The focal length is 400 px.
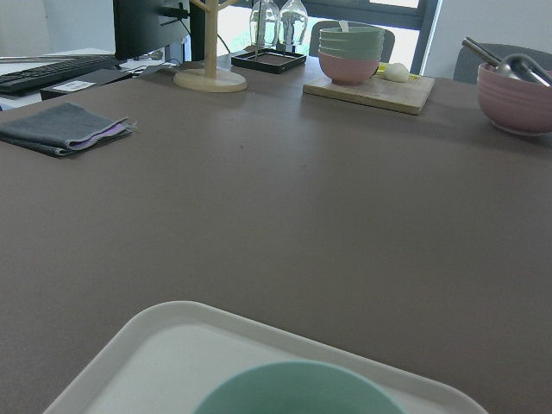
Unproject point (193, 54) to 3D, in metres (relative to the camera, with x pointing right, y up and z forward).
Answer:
(-0.218, 0.408, 1.057)

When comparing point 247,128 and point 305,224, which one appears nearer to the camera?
point 305,224

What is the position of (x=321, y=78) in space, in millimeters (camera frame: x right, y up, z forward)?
(98, 284, 874)

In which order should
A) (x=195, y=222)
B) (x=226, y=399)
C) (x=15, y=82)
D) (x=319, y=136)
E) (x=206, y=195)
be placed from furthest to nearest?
(x=15, y=82), (x=319, y=136), (x=206, y=195), (x=195, y=222), (x=226, y=399)

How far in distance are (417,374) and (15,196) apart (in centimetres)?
37.9

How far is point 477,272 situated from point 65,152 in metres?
0.453

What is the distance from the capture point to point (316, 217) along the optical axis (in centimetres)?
39.9

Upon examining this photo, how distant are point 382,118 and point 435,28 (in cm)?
161.5

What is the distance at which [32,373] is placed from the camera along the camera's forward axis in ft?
0.733

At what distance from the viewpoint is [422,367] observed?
25.3 centimetres

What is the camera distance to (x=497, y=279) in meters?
0.339

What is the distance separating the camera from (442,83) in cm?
105.1

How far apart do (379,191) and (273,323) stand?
9.71 inches

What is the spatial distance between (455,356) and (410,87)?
755 millimetres

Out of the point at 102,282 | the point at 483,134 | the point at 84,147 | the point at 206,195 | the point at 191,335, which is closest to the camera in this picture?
the point at 191,335

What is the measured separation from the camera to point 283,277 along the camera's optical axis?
316 mm

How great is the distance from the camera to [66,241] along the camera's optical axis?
1.079 feet

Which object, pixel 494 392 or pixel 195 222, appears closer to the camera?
pixel 494 392

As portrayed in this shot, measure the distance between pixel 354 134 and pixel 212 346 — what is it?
0.460 meters

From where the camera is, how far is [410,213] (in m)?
0.425

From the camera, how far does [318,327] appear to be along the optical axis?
10.80 inches

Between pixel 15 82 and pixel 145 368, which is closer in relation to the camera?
pixel 145 368

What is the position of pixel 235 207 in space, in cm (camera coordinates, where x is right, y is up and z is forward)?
(-4.1, 0.2, 40.1)
